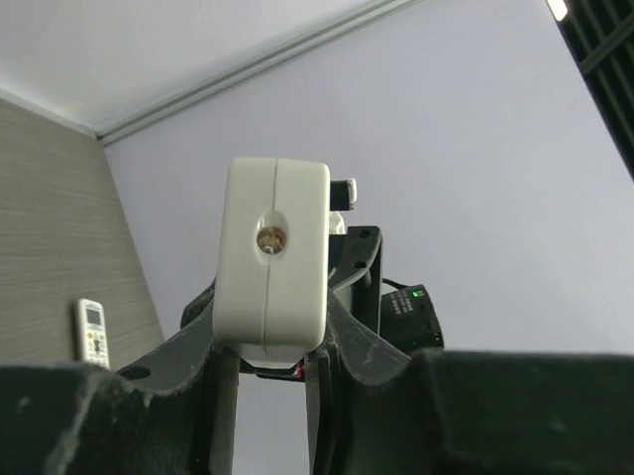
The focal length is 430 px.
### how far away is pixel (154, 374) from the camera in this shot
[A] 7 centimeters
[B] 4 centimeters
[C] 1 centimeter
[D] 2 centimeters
[A] 7 centimeters

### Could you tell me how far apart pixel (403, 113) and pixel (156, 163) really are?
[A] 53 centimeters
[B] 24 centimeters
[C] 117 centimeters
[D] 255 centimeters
[A] 53 centimeters

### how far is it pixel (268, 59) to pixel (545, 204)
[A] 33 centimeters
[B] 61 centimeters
[B] 61 centimeters

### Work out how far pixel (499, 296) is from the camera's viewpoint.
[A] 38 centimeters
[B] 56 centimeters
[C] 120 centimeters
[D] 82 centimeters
[D] 82 centimeters

